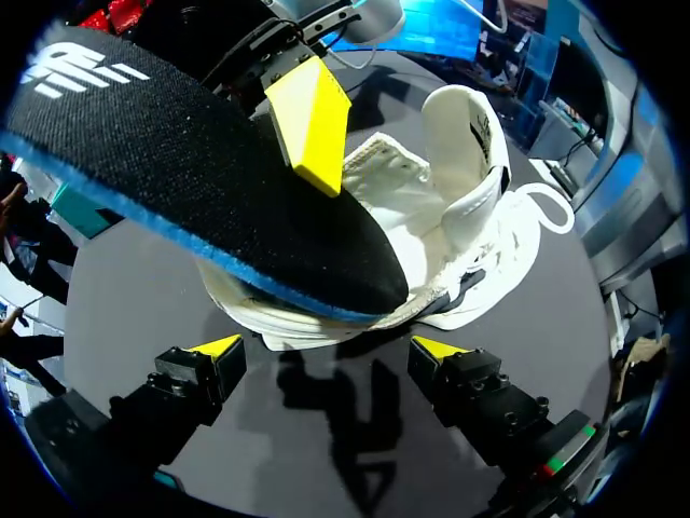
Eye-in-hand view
**Tell me the distance between the camera and the spot at pixel <382, 75>. [inches] Answer in a sentence.**
In camera coordinates, the spot at pixel <382, 75> has a depth of 17.0in.

**Which is at less depth: the spot at pixel <164, 327> or the spot at pixel <477, 302>? Answer in a sentence.**
Of the spot at pixel <477, 302> and the spot at pixel <164, 327>, the one nearer the lens is the spot at pixel <477, 302>.

**how far away is the spot at pixel <406, 120> from the camera in this shot
[inches] Answer in a sentence.**
The camera sees the spot at pixel <406, 120> at a depth of 12.6in.

**Could you estimate how far the spot at pixel <257, 424> is from the camera (inches)? Answer in a sentence.**
The camera is separated from the spot at pixel <257, 424> by 6.0in.

